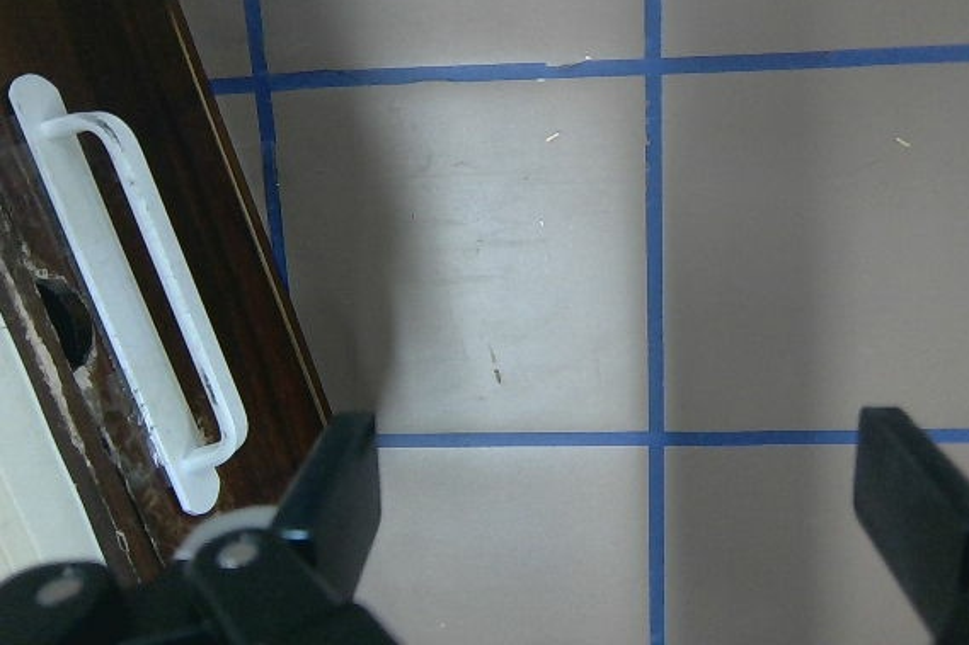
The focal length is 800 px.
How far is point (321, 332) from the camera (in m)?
0.503
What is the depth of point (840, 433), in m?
0.501
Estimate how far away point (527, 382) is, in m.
0.505
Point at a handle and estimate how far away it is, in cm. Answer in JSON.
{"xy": [51, 130], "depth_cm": 32.1}
